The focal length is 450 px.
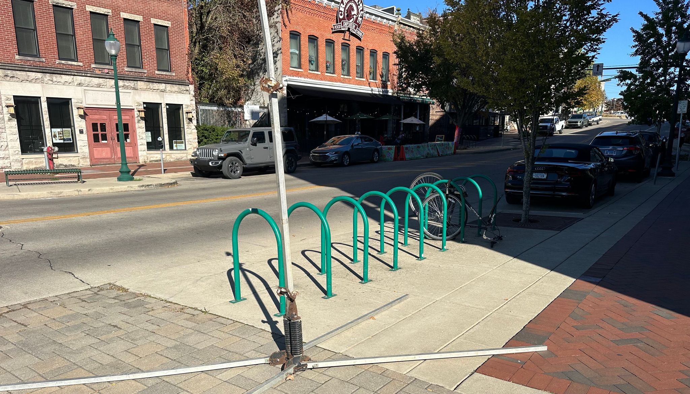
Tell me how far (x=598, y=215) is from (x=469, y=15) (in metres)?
5.32

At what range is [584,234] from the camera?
841 centimetres

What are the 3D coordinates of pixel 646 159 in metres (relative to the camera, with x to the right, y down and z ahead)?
(10.91, -1.36, 16.44)

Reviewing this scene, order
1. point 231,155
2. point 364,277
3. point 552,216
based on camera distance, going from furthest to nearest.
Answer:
point 231,155 → point 552,216 → point 364,277

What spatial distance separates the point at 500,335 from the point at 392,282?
1797 millimetres

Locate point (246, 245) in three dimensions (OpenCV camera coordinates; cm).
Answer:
(-172, 85, 793)

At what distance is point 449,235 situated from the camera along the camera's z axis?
27.0 feet

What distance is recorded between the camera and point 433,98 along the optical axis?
103 ft

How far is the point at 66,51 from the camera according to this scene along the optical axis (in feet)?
65.9

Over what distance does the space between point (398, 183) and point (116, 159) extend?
1471cm

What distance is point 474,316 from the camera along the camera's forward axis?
483cm

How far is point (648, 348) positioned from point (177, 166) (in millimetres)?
20891

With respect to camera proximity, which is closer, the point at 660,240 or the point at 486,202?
the point at 660,240

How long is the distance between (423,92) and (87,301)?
119ft

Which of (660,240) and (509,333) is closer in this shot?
(509,333)

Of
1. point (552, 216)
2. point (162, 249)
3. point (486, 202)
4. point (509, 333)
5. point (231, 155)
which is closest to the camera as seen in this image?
point (509, 333)

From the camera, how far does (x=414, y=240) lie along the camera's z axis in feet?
27.1

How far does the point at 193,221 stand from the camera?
9.77 metres

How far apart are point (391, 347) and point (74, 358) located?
9.20 feet

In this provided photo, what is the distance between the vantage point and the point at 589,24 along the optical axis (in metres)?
8.45

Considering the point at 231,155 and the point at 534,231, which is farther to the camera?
the point at 231,155

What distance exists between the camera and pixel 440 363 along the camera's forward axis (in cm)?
388

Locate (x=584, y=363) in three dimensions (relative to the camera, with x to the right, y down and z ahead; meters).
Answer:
(2.03, 1.42, 3.86)
